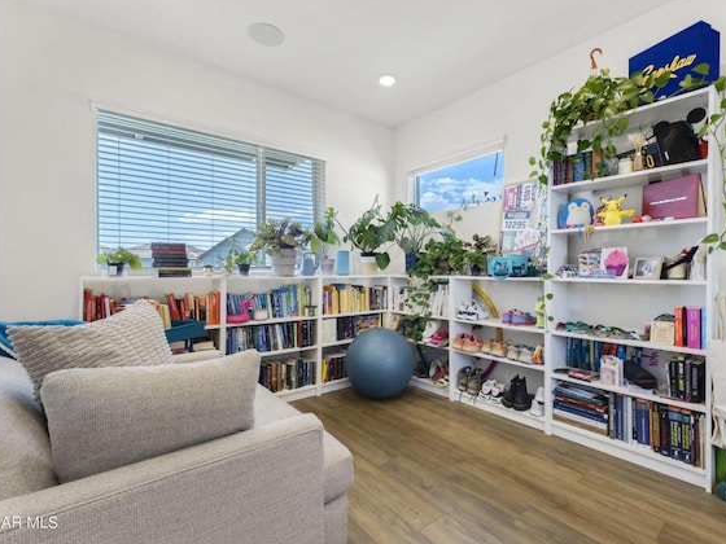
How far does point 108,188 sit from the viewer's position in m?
2.62

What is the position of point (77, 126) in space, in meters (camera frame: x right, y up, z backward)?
(-1.86, 0.95, -2.44)

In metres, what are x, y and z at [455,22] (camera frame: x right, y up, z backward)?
(0.62, 1.64, -2.33)

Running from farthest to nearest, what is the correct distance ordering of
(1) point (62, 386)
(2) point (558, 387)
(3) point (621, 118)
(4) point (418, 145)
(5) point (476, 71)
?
(4) point (418, 145), (5) point (476, 71), (2) point (558, 387), (3) point (621, 118), (1) point (62, 386)

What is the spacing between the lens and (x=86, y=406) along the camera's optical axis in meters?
0.81

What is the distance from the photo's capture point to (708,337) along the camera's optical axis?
1715 mm

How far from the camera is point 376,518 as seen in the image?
1.58 m

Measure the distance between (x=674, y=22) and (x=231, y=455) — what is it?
3166mm

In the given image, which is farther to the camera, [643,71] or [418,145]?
[418,145]

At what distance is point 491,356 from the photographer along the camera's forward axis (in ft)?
8.98

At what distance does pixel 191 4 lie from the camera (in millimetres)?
2251

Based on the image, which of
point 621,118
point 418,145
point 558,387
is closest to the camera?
point 621,118

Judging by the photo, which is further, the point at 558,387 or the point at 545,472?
the point at 558,387

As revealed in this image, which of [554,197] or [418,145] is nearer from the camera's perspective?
[554,197]

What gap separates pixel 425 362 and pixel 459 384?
45cm

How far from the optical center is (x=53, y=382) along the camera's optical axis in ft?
2.62

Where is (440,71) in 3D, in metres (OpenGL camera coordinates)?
(0.64, 1.64, -2.89)

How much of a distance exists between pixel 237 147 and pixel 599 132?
274cm

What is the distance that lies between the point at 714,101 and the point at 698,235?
705 mm

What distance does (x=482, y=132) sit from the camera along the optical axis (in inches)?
123

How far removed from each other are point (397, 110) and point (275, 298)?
2223 mm

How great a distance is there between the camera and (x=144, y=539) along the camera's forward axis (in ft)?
2.56

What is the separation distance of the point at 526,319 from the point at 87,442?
2562mm
